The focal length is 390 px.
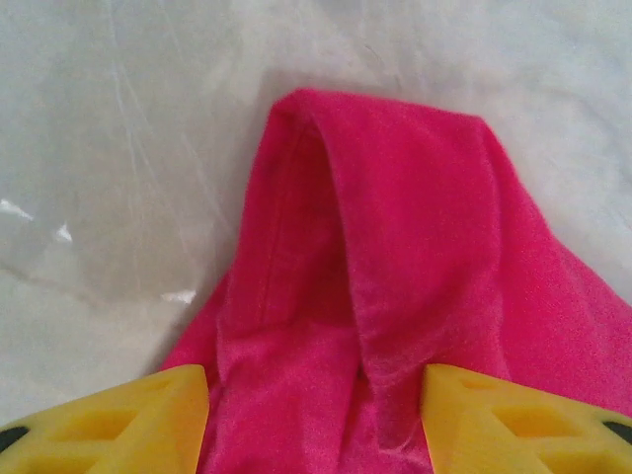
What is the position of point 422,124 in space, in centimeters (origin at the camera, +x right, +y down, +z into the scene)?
(2.6, -2.7, 9.1)

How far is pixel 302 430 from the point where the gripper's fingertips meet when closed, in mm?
14

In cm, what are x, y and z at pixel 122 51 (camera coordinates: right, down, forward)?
(-3.5, -3.5, 7.3)

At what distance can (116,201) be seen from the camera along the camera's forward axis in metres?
0.086

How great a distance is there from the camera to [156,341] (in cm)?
10.7

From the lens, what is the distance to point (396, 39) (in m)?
0.089

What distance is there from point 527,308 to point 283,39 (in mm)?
96

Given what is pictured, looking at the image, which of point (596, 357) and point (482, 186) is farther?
point (596, 357)

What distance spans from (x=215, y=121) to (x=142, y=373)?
0.075m

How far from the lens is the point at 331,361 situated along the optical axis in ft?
0.321

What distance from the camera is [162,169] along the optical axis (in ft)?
0.281

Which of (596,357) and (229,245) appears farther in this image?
(596,357)

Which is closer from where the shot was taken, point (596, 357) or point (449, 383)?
point (449, 383)

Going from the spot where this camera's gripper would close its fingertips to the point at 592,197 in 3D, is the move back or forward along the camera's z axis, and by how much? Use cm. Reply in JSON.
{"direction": "forward", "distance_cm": 4.9}

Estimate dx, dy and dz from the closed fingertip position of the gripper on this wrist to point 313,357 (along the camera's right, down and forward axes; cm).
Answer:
(0.0, -0.5, 0.4)

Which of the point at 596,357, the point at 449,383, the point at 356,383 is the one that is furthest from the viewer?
the point at 596,357

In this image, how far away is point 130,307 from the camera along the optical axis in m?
0.099

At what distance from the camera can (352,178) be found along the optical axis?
0.268ft

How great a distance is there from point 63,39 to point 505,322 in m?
0.121

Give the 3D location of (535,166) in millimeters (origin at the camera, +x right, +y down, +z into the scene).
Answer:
(73, -23, 124)

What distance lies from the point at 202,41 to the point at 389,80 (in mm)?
44

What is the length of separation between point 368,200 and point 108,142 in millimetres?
55

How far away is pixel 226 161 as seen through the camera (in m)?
0.090

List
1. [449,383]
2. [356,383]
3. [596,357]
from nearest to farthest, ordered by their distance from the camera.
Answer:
[449,383]
[356,383]
[596,357]

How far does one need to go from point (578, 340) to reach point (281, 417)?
0.306 ft

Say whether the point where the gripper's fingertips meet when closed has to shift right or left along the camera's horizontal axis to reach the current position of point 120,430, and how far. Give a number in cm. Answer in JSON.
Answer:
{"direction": "left", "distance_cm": 3.6}

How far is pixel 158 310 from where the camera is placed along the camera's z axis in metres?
0.103
